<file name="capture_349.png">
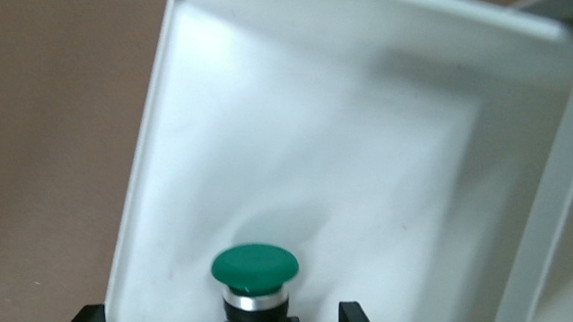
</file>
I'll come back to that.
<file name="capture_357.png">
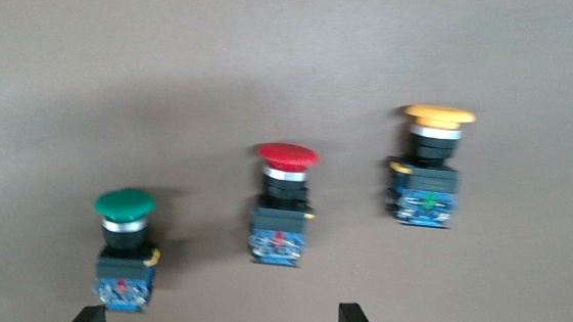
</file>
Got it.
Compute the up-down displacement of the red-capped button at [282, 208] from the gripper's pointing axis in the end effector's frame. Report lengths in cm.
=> Up 2.2 cm
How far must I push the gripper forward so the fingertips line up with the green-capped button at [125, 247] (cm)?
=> 9.8 cm
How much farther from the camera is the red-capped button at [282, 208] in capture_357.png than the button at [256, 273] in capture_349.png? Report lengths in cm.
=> 8.4 cm
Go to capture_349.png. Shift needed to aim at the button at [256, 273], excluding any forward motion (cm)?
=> Right 1.5 cm, up 1.2 cm
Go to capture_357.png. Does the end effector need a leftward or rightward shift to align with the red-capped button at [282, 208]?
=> Right
